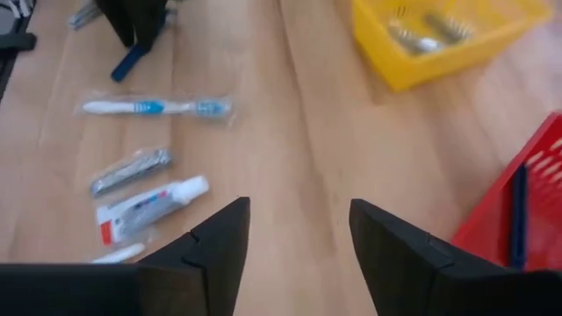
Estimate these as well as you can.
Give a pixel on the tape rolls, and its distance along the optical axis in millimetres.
can't see any tape rolls
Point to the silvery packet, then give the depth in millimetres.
[130, 171], 262 mm
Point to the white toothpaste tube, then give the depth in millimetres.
[148, 206], 239 mm
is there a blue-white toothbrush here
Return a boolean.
true
